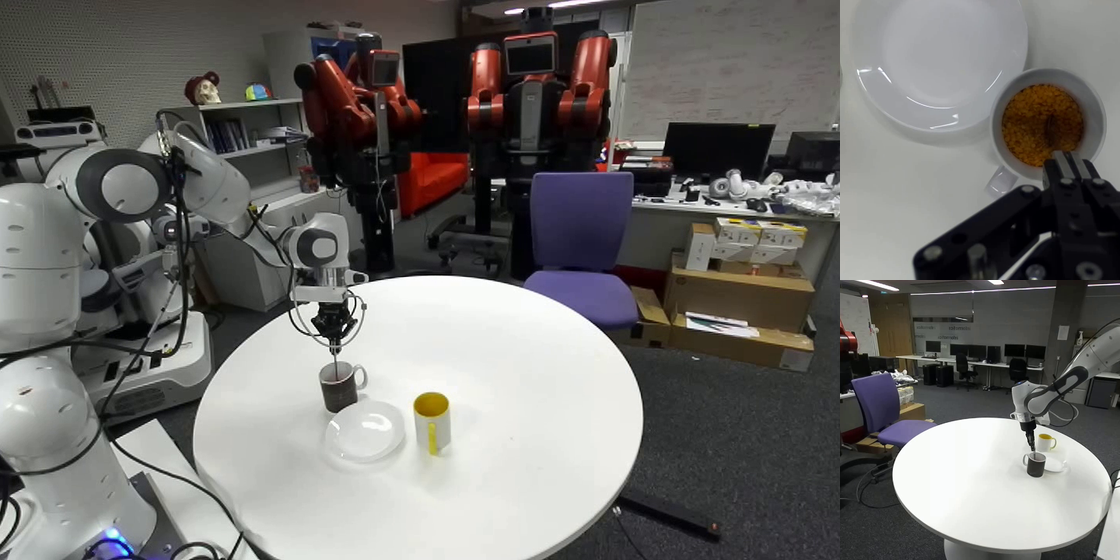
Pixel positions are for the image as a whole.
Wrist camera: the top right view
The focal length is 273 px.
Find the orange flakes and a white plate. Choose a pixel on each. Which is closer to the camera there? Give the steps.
Orange flakes: at (1033, 108), depth ≈ 20.9 cm
White plate: at (940, 52), depth ≈ 30.2 cm
Compare the depths: 20.9 < 30.2
Answer: orange flakes
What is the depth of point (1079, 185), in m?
0.126
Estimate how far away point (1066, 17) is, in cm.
29.8
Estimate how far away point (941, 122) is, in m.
0.299
